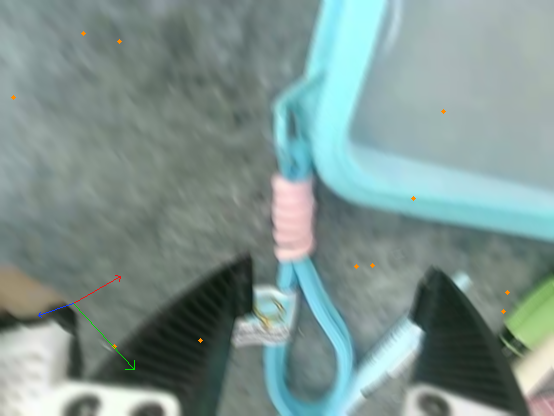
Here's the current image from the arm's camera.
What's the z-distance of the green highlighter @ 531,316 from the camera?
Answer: Looks like 6.5 inches.
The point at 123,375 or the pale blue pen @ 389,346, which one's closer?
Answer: The point at 123,375 is closest.
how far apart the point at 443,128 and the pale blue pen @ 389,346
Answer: I'd say 3.9 inches.
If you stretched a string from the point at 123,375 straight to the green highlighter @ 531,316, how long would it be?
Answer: It comes to 6.5 inches.
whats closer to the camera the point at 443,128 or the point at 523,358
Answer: The point at 443,128 is nearer.
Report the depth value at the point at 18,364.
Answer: About 6.4 inches.
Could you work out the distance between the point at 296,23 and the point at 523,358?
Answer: Roughly 6.9 inches in a straight line.
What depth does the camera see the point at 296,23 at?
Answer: The point at 296,23 sits about 5.2 inches away.
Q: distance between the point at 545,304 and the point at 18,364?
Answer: The distance is about 8.6 inches.
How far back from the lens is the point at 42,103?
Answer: Approximately 5.6 inches.
